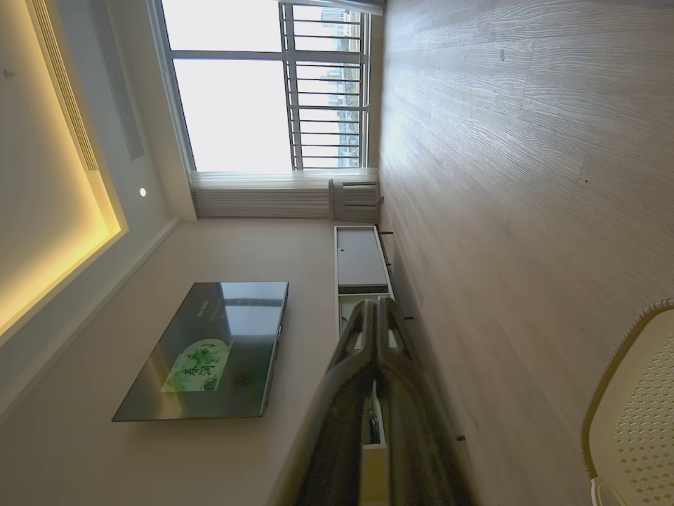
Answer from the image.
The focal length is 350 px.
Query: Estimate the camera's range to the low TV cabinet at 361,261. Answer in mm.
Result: 2386 millimeters
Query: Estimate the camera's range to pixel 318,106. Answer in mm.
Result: 3851 millimeters
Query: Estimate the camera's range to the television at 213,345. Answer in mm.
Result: 2245 millimeters
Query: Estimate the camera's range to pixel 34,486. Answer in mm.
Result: 1690 millimeters
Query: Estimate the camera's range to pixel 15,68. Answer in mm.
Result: 2612 millimeters
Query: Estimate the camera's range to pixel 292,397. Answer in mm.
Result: 1958 millimeters
